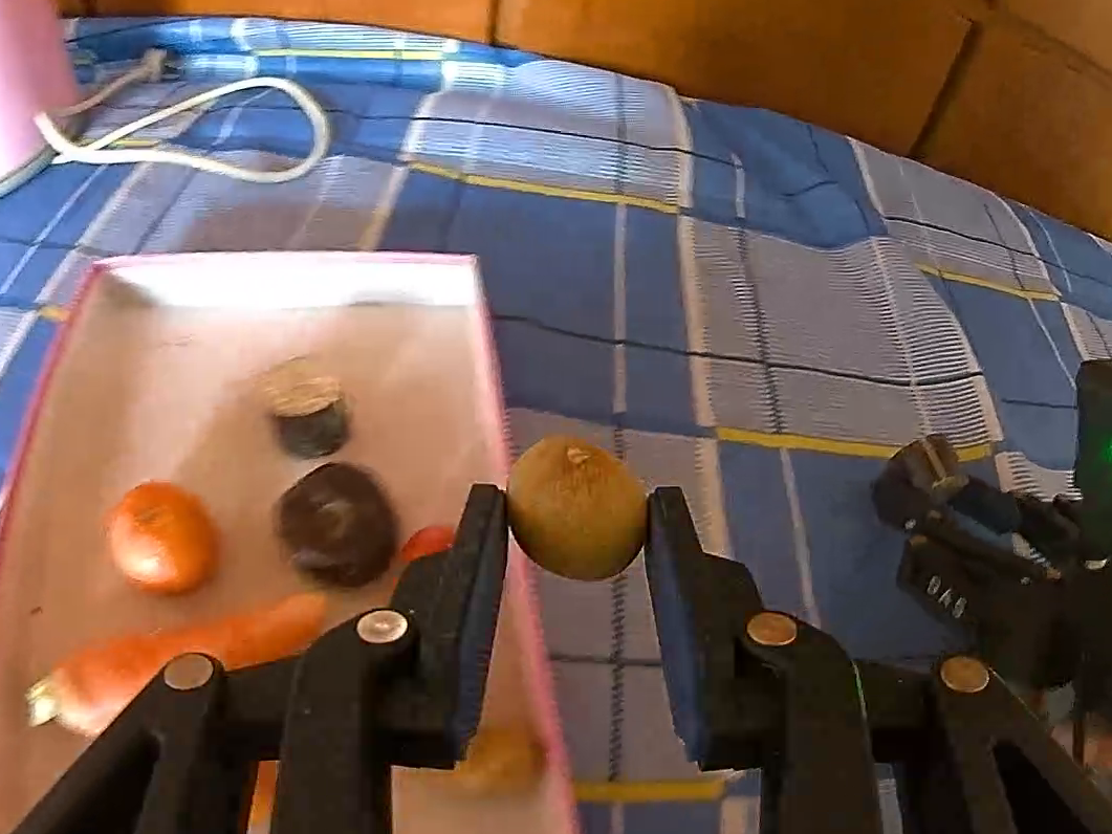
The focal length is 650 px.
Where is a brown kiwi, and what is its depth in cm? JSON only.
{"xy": [579, 507], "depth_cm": 10.8}
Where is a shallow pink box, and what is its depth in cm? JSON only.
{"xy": [283, 276], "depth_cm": 26.8}
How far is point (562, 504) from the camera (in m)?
0.109
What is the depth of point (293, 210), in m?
0.330
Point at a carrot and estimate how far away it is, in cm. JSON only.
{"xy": [116, 674], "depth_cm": 13.2}
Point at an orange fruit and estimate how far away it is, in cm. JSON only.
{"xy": [162, 536], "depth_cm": 16.7}
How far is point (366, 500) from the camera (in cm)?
20.4
